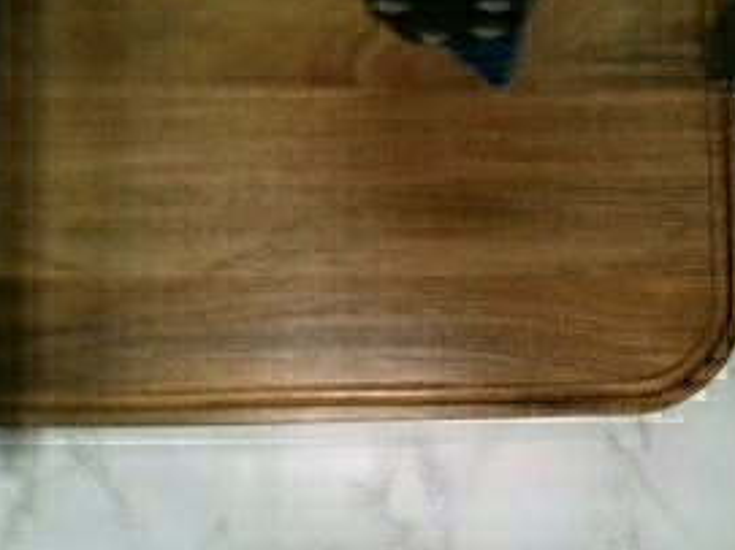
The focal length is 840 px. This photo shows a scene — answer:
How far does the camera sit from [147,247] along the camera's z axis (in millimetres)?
376

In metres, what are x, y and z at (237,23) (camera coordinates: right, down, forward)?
(-0.058, -0.114, 0.386)

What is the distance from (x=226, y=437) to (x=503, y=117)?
0.191 m

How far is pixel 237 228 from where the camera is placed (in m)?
0.377

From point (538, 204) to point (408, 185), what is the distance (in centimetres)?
6.0

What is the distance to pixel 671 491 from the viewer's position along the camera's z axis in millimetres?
372

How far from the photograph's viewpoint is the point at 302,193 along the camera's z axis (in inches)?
14.91

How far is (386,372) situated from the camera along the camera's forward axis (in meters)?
0.369

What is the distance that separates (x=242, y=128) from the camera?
38.2 centimetres

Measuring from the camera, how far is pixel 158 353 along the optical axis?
1.218ft

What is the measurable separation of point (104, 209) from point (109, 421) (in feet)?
0.300

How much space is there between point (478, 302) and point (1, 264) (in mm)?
206

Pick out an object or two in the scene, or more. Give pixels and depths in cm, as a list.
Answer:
- tray (362, 223): 37.7 cm

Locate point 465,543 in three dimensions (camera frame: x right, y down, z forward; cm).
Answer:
(4.4, 12.1, 37.3)

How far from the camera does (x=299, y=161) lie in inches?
14.97
